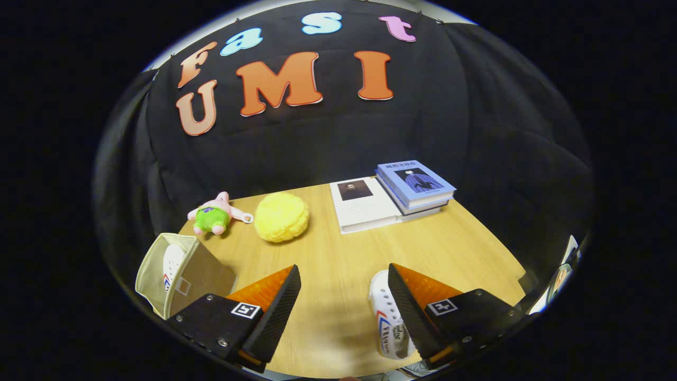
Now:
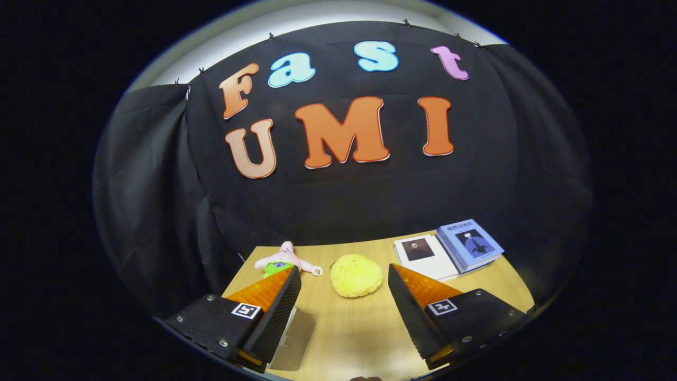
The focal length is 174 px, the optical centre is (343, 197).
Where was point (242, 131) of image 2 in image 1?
[190, 94]
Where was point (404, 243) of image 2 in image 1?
[340, 185]
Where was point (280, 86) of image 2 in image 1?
[229, 54]
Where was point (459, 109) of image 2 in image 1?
[401, 63]
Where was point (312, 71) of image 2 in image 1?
[259, 39]
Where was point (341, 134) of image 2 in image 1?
[275, 83]
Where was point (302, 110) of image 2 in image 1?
[242, 68]
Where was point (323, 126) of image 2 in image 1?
[260, 78]
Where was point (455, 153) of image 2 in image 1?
[395, 99]
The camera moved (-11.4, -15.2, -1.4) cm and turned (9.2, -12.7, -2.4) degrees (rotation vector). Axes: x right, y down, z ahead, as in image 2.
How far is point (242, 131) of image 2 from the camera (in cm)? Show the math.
Match in image 1: (190, 94)
Lens distortion: too large to triangulate
Depth ≈ 68.1 cm
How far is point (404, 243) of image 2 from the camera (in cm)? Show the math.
Match in image 1: (340, 185)
Lens distortion: too large to triangulate
Depth ≈ 62.3 cm
